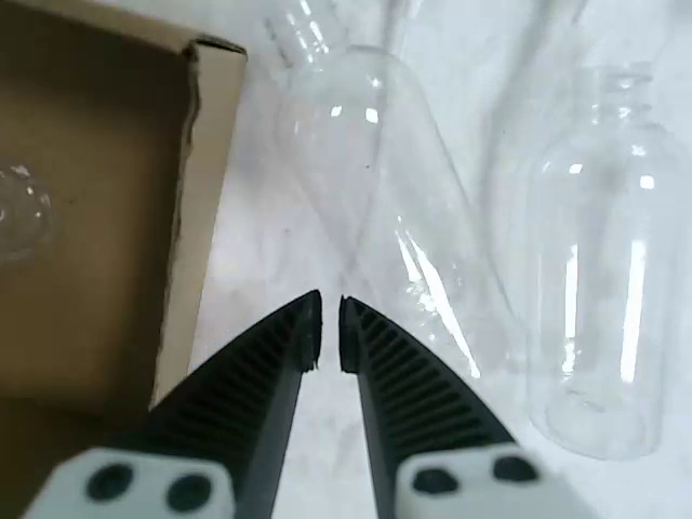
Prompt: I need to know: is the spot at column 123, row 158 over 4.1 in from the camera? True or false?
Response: true

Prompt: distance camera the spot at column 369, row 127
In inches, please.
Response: Approximately 6.6 in.

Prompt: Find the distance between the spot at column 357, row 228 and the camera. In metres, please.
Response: It's about 0.178 m away.

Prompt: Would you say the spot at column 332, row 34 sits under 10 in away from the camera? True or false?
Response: true

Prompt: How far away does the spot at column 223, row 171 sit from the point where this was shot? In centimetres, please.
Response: 16.9 cm or so.

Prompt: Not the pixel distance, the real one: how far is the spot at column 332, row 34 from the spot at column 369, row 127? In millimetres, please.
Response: About 31 mm apart.

